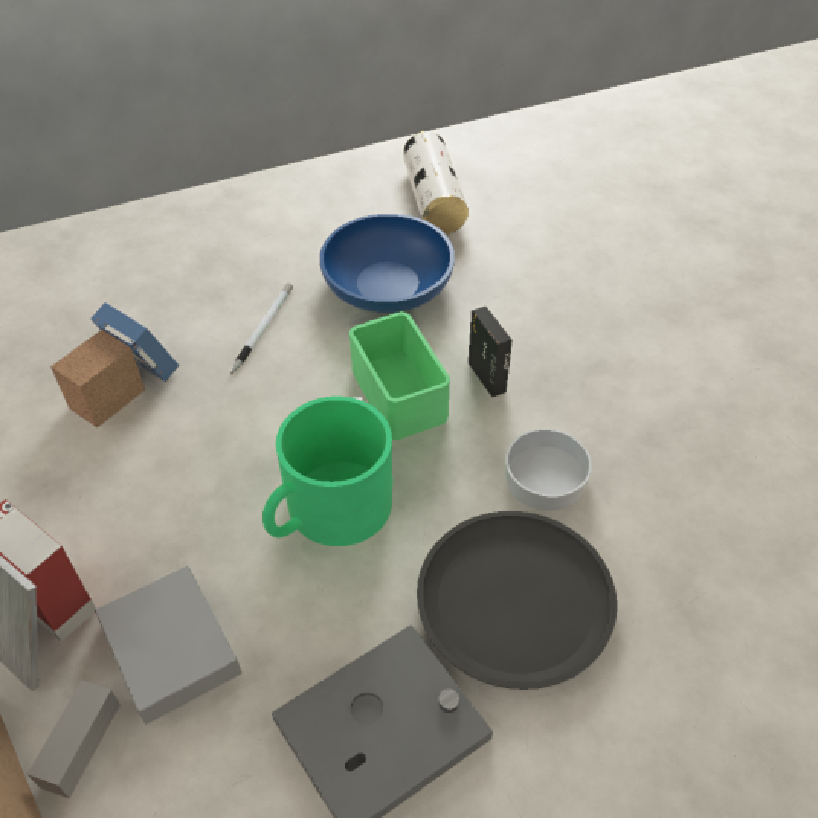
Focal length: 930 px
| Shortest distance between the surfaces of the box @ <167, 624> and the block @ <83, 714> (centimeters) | 1.1 |
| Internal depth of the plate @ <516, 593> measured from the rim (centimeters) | 1.1 |
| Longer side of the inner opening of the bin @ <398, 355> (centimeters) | 9.7 |
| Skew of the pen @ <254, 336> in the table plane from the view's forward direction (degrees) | 20 |
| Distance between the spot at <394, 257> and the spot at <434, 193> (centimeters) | 8.3 |
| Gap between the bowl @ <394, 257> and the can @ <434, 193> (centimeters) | 1.8 |
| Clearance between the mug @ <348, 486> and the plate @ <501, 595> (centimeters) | 5.2 |
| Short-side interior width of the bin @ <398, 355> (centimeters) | 5.5 |
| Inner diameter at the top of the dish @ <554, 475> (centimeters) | 7.2 |
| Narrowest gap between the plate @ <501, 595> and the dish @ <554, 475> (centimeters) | 1.4 |
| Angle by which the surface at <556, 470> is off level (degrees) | 0 |
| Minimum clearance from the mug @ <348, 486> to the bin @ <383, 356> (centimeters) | 3.7 |
